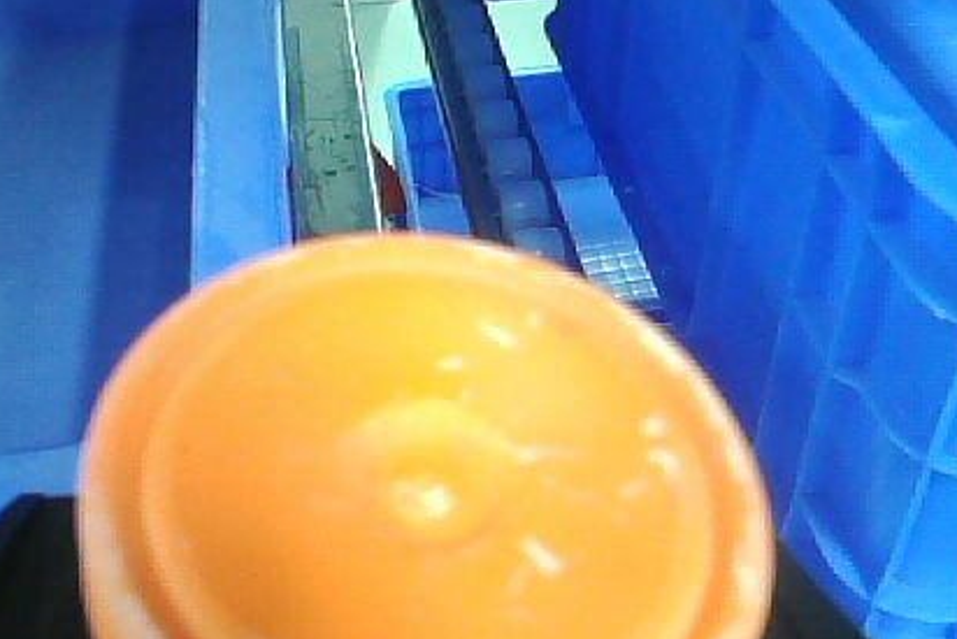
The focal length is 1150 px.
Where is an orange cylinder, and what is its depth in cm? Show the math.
Location: (426, 498)
Opposite edges: (80, 540), (772, 540)
Size in the image = 772 - 80 = 692 px
Physical size ~ 4.8 cm
Depth = focal length * physical size / size in the image = 1150 * 4.8 / 692 = 8.0 cm
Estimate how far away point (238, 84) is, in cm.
26.7
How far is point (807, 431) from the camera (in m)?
0.327
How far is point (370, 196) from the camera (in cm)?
48.7
